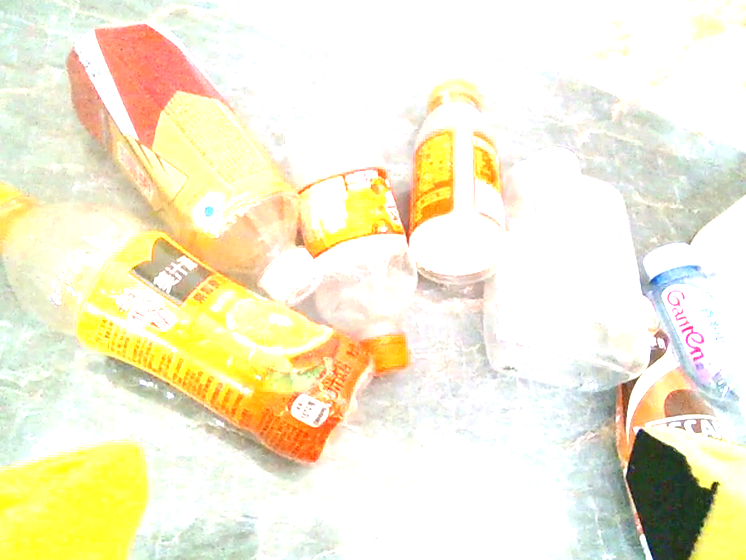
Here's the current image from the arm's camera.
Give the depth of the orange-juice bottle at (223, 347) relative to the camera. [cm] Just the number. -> 21.1
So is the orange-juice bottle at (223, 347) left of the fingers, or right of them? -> left
